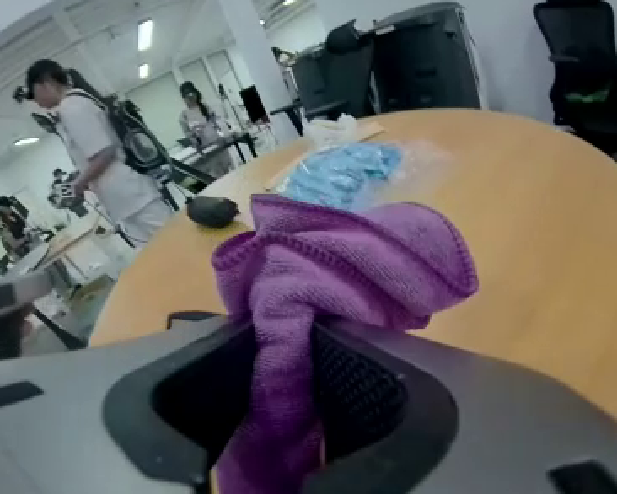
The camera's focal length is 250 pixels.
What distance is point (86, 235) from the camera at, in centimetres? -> 197.0 centimetres
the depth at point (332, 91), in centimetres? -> 158.0 centimetres
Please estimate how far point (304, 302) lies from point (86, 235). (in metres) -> 2.831 metres
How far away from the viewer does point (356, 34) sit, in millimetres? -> 1103 millimetres
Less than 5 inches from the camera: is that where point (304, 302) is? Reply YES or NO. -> YES
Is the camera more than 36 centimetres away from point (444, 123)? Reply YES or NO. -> YES
